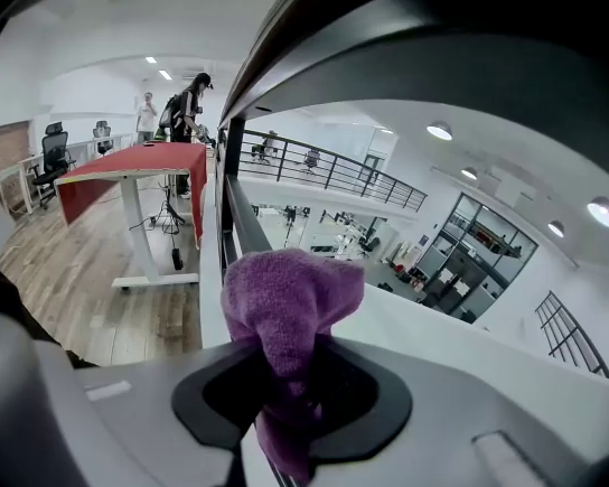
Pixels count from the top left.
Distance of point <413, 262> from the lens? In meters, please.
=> About 6.77 metres
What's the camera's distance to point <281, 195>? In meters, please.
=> About 3.48 metres
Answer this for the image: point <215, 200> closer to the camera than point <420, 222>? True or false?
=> True
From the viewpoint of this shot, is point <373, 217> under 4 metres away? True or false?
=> False
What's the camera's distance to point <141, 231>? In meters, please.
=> About 0.62 metres
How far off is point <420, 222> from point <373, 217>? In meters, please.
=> About 2.78 metres
